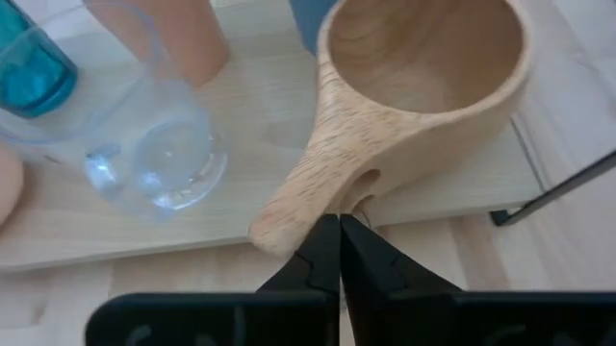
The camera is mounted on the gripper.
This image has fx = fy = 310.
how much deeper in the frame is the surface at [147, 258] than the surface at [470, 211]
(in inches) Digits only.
2.2
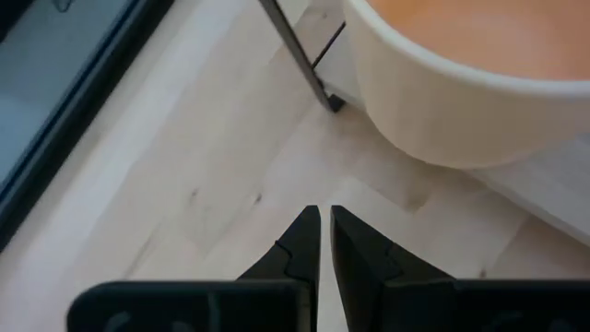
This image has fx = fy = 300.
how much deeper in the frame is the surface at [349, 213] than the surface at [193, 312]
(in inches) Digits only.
2.4
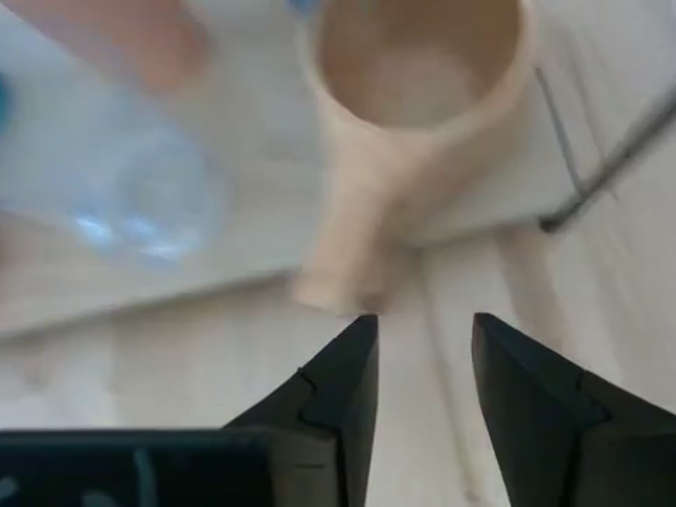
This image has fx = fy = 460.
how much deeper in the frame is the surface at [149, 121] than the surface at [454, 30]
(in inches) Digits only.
2.7
